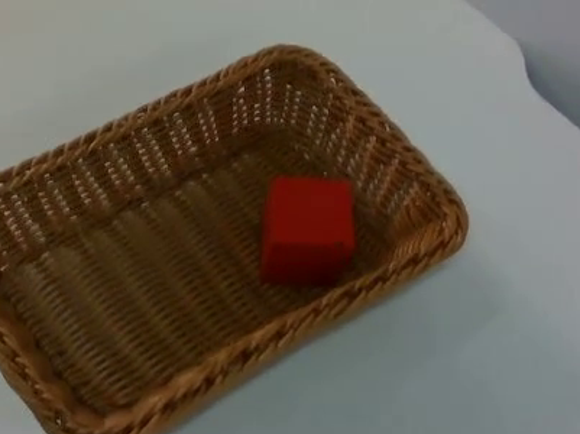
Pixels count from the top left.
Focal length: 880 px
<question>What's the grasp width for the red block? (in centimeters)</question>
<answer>About 5.3 centimeters</answer>
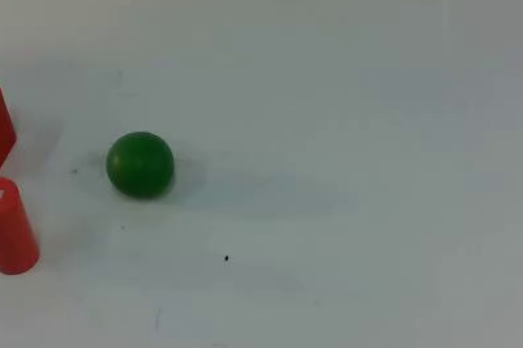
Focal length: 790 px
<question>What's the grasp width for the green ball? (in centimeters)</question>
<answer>About 4.3 centimeters</answer>
